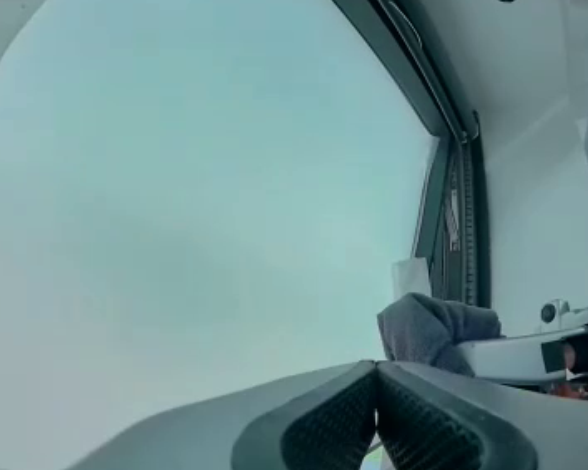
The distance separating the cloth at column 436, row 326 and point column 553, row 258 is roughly 46 cm.
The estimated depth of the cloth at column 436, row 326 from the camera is 13 cm.
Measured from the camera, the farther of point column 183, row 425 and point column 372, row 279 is point column 372, row 279.
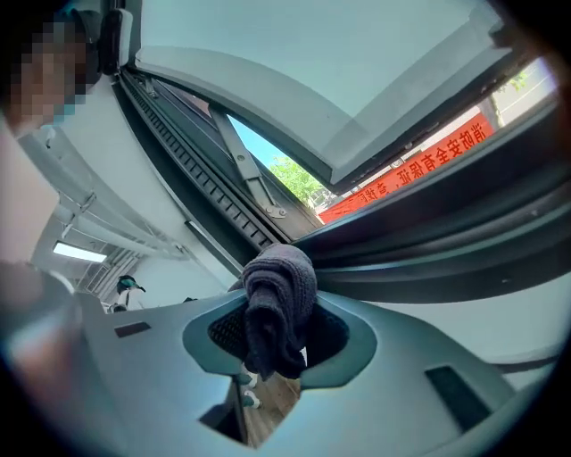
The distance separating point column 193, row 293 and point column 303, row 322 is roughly 383 cm.
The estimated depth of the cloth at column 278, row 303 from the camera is 7 cm.
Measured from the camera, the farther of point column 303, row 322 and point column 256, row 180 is point column 256, row 180.
